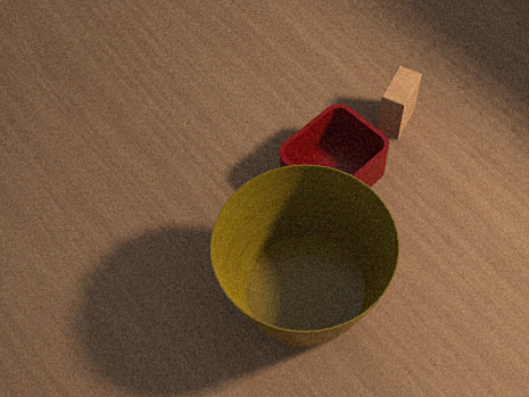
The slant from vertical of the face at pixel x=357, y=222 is 14 degrees.
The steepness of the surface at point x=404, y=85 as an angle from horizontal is 0 degrees.
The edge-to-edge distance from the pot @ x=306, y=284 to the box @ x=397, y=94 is 157 millimetres.
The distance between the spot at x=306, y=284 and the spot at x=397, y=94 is 261 millimetres.
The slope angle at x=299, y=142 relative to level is 89 degrees.
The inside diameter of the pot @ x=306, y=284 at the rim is 189 millimetres.
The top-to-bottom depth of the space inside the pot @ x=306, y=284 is 111 millimetres.
